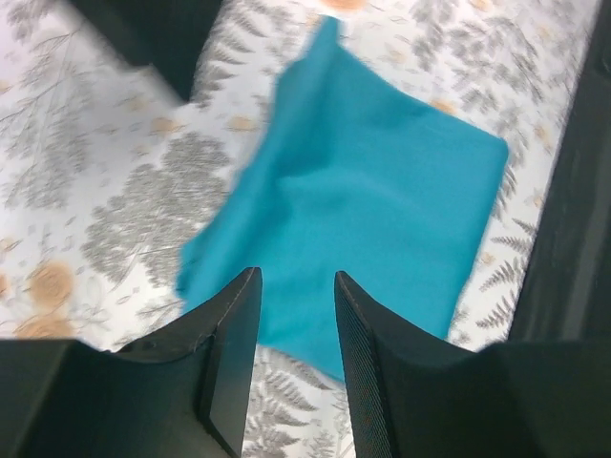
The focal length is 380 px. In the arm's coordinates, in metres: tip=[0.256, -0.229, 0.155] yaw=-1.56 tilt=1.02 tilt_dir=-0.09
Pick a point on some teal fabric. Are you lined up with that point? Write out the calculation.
Teal fabric: pixel (368, 183)
Going straight down, the gripper lands at: (271, 279)
Error right in the picture ≈ 0.068 m
Error up in the picture ≈ 0.068 m
Picture right, in the arm's axes = (cos(yaw), sin(yaw)) = (cos(-1.56), sin(-1.56)) = (0.011, -1.000)
Picture up, in the arm's axes = (-sin(yaw), cos(yaw)) = (1.000, 0.011)
Move = error right × picture right + error up × picture up = 0.068 × (0.011, -1.000) + 0.068 × (1.000, 0.011) = (0.069, -0.067) m
Target = tip + move = (0.256, -0.229) + (0.069, -0.067) = (0.325, -0.296) m
Length of the move = √(0.069² + (-0.067)²) = 0.096 m
Lined up (within 0.02 m)? 0.096 ≥ 0.02, so no
